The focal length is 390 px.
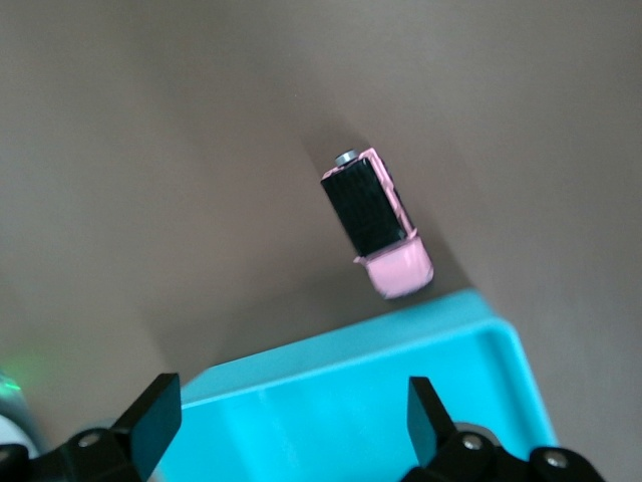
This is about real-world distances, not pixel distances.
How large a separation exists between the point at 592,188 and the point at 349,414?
0.877 ft

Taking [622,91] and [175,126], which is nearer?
[622,91]

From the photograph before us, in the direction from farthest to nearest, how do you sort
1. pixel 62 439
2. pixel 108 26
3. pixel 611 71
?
1. pixel 62 439
2. pixel 108 26
3. pixel 611 71

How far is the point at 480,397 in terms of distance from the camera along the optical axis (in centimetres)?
31.7

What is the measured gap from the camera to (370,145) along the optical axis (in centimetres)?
29.4

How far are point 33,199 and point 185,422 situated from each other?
10.25 inches

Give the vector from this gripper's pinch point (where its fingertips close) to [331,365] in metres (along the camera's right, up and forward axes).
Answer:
(0.016, -0.020, 0.090)

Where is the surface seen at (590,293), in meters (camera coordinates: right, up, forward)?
(0.196, -0.038, 0.283)

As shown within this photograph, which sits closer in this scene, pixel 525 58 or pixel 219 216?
pixel 525 58

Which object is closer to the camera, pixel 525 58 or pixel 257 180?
pixel 525 58

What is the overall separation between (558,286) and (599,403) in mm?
99

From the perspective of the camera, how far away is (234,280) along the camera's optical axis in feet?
1.129

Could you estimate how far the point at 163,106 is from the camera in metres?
0.326

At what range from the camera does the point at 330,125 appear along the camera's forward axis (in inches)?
11.74

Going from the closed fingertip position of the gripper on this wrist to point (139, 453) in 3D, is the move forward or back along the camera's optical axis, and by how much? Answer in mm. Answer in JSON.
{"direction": "back", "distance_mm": 48}

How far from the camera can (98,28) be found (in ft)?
1.066

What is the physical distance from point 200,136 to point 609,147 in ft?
1.001

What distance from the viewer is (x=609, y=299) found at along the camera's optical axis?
0.281 metres

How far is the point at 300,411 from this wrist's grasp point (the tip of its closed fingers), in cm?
22.1

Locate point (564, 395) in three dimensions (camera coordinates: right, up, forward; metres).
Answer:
(0.189, -0.120, 0.302)

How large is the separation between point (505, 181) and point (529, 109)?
0.165 feet

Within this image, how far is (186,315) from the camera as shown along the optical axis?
36.3 centimetres

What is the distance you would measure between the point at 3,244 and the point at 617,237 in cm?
55.2

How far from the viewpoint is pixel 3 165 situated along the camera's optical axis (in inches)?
14.80

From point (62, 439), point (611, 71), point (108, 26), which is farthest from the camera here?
point (62, 439)

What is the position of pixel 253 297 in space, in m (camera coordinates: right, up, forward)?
(-0.062, -0.049, 0.343)

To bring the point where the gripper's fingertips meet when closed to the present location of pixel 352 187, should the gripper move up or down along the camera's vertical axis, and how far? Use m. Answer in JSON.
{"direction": "up", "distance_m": 0.101}
